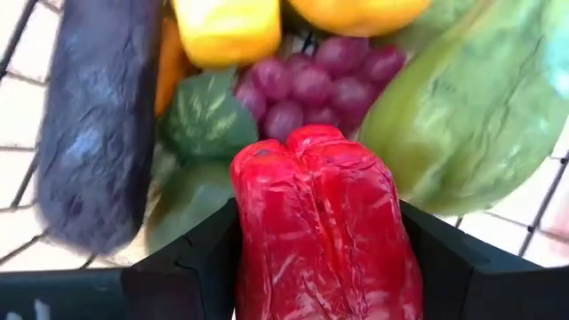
Question: Tell me how far into the scene the spot at [507, 109] sits, measured from the camera. Give it in cm.
Answer: Around 10.0 centimetres

Question: What's nearer the camera in this picture, the spot at [140, 64] or the spot at [314, 107]?
Answer: The spot at [140, 64]

Question: For this image, is the camera closer to the spot at [500, 108] or not, when compared with the spot at [31, 284]?
Answer: No

